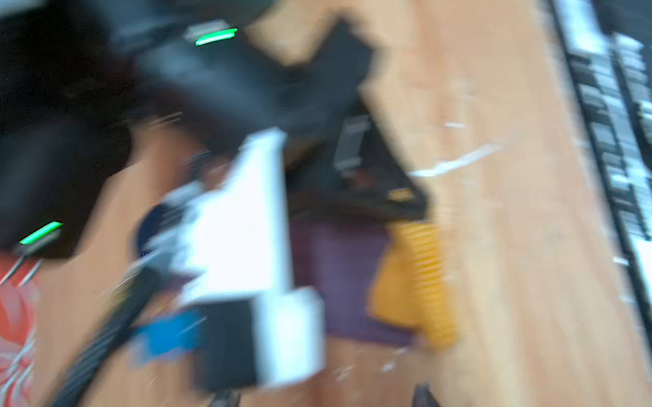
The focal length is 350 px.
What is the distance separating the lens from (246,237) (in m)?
0.131

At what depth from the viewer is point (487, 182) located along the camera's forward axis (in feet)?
0.668

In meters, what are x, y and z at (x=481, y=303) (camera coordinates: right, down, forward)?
(0.086, 0.052, 0.197)

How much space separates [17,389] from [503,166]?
2.337ft

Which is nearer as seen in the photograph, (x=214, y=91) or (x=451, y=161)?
(x=214, y=91)

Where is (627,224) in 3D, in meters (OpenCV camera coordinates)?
(0.143, 0.009, 0.170)

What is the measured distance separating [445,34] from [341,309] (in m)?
0.183

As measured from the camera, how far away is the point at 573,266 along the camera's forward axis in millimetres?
177

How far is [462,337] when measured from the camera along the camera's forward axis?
20.0 centimetres

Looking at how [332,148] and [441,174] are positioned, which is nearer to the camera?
[332,148]

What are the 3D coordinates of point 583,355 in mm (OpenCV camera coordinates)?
(123, 69, 170)

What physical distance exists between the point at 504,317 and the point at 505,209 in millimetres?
55

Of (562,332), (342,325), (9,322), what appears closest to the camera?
(562,332)

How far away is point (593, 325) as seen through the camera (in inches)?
6.68

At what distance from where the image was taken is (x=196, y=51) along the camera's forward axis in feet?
0.458

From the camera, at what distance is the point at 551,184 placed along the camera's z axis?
0.612 feet

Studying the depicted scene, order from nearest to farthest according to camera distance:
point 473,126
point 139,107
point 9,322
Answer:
1. point 139,107
2. point 473,126
3. point 9,322

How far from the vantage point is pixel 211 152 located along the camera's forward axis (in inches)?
6.24

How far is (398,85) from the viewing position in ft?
0.796

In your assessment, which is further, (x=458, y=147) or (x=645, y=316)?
(x=458, y=147)

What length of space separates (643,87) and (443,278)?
0.430 feet

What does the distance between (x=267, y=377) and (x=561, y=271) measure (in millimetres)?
153
